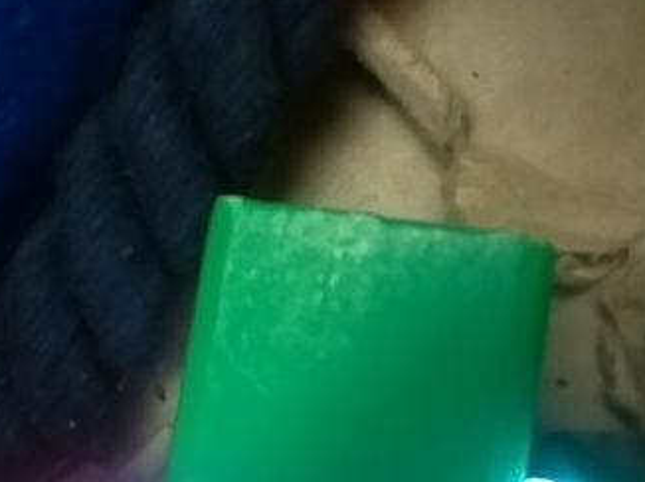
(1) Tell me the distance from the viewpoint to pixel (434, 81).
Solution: Around 2.4 in.
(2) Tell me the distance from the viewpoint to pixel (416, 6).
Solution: Around 2.5 in.
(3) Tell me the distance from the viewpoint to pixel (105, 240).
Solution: Around 2.3 in.
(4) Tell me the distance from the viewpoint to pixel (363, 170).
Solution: Around 2.5 in.
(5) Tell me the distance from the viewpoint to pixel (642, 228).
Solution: Around 2.4 in.
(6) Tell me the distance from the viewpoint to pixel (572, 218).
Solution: Around 2.4 in.
